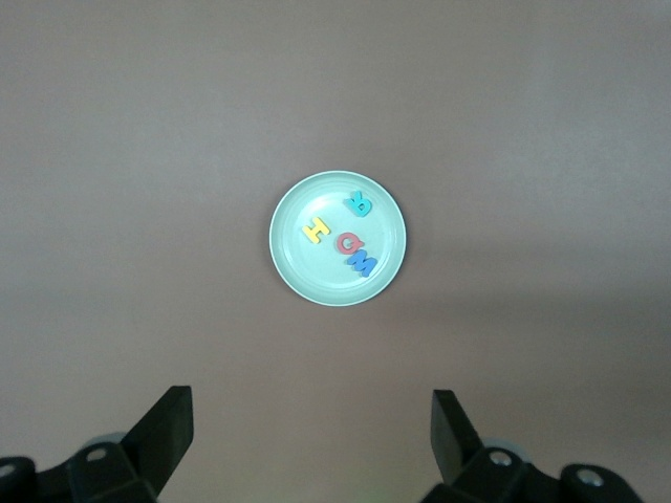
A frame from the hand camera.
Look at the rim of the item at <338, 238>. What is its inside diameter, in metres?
0.19 m
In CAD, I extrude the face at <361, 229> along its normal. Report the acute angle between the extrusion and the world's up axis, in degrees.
1°
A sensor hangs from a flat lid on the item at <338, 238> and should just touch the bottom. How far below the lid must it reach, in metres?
0.02 m
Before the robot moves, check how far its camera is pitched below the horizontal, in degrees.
82°
